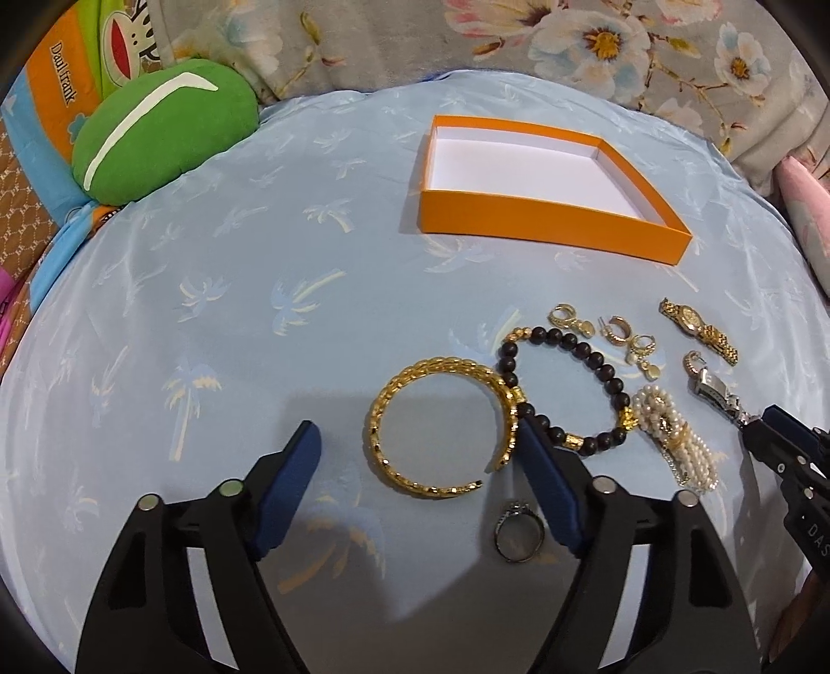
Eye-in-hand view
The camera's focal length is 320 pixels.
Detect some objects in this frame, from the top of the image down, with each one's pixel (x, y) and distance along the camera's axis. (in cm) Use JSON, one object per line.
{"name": "orange box", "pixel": [482, 176], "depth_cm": 25.5}
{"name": "gold earring", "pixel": [570, 321], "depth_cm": 15.0}
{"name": "gold earring", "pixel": [606, 330], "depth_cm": 14.7}
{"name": "gold earring", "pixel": [640, 347], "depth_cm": 14.2}
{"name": "black bead bracelet", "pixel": [605, 373], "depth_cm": 12.8}
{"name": "silver ring", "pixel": [515, 508], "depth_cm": 10.1}

